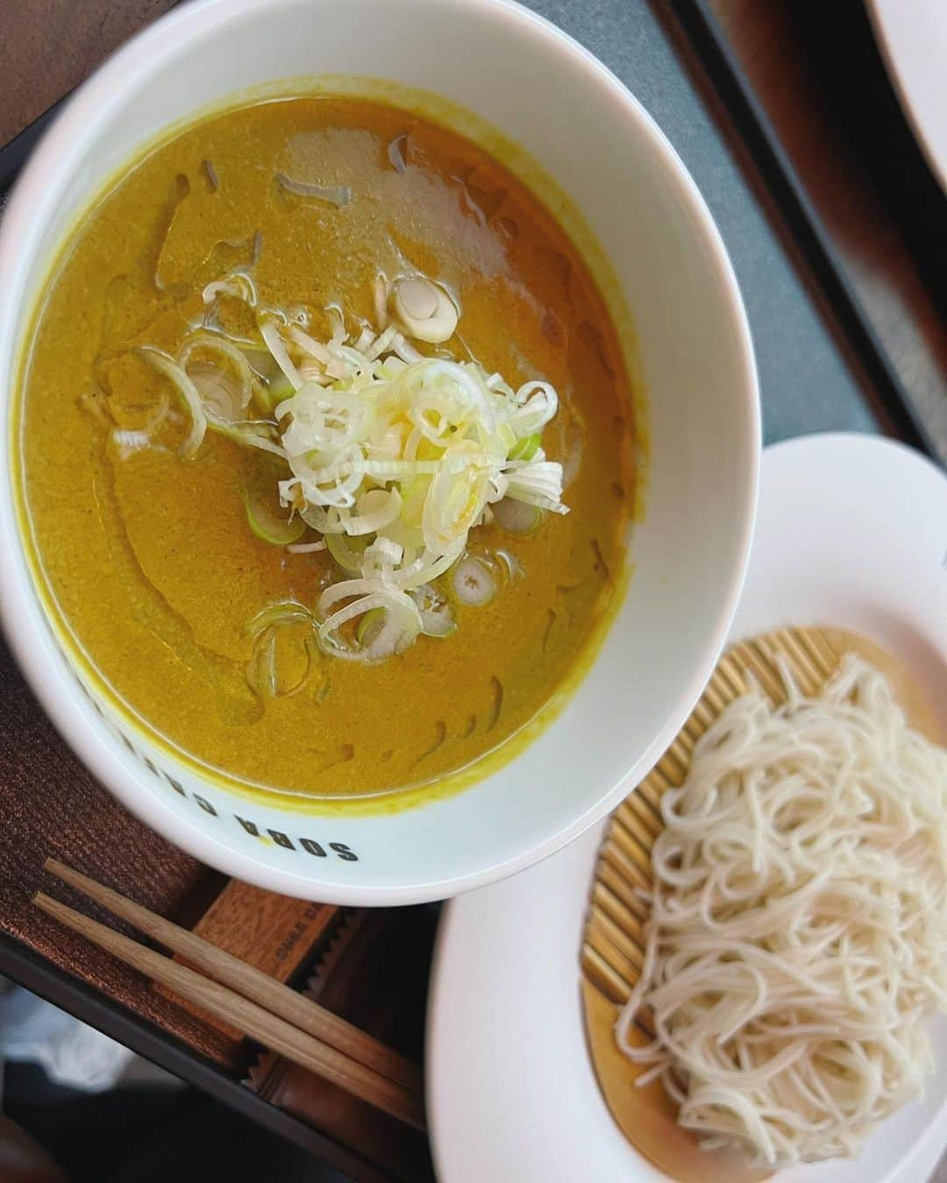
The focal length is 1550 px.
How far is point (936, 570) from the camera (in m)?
0.556
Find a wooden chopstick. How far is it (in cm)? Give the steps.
Position in the image: (246, 1016)
Endpoints: (33, 899), (423, 1119)
Size in pixels = √((423 − 33)² + (1119 − 899)²) = 448 px
Physical size ≈ 12.5 cm
Distance from the camera = focal length × physical size ÷ size in pixels = 1550 × 12.5 ÷ 448 = 43.2 cm
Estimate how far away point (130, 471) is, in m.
0.373
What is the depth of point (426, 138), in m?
0.408
